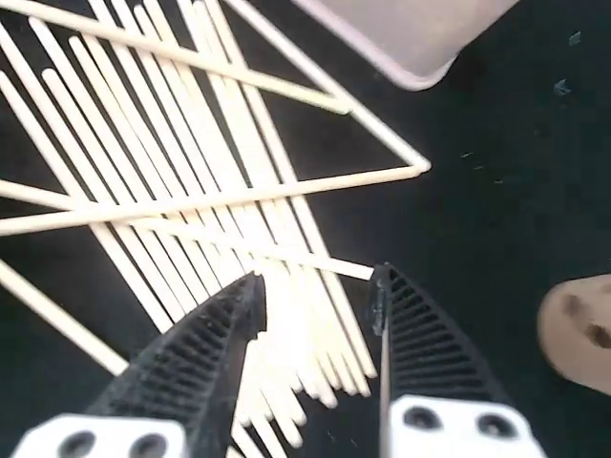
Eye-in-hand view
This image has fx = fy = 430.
**Question:** Estimate the distance between the camera and the point at (38, 216). Report lengths in cm. Return JSON.
**Answer:** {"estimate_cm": 17.2}

**Question:** Estimate the distance between the camera and the point at (406, 135). Report lengths in cm. Return JSON.
**Answer:** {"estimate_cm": 21.2}

**Question:** Estimate the distance between the camera and the point at (36, 226). Report lengths in cm. Return JSON.
**Answer:** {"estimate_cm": 17.2}

**Question:** Estimate the distance between the camera and the point at (164, 439). Report lengths in cm. Return JSON.
**Answer:** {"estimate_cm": 7.4}

**Question:** Estimate the distance between the camera and the point at (600, 307). Report lengths in cm. Return JSON.
**Answer:** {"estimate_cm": 19.0}

